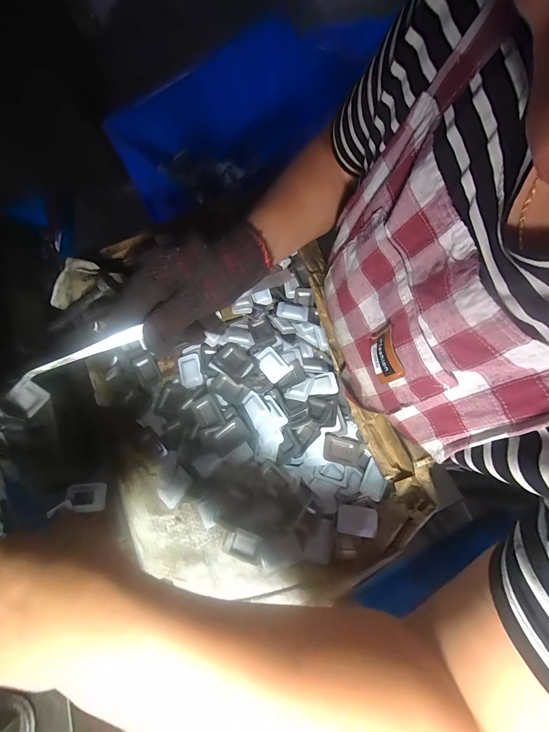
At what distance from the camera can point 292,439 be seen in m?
0.297

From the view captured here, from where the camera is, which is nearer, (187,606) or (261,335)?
(187,606)

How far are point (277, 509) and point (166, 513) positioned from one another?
116 mm

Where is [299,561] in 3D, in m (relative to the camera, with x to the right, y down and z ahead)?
(0.025, 0.191, 0.282)

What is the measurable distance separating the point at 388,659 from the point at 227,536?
0.178 metres

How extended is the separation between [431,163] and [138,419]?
1.141 feet

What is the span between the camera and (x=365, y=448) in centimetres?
31.2

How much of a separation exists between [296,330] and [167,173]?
630 mm

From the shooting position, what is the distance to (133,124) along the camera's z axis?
1.979 feet

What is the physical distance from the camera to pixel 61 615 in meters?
0.132

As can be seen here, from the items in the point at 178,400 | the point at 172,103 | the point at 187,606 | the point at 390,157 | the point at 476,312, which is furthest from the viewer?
the point at 172,103

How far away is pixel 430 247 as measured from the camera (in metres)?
0.207

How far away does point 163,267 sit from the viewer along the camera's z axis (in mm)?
241

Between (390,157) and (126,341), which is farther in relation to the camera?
(126,341)

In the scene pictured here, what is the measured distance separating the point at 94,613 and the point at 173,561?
166 millimetres

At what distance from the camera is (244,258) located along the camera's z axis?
0.263 metres

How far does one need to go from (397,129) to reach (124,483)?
398 mm

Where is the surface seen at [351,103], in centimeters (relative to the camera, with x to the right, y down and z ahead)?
(7.3, -24.8, 27.2)

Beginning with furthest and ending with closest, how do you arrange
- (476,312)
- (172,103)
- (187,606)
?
(172,103), (476,312), (187,606)

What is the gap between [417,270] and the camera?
217 millimetres

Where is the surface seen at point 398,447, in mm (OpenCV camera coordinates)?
(119, 78, 276)

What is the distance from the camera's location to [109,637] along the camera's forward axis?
128 millimetres

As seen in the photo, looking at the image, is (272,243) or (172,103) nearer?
(272,243)
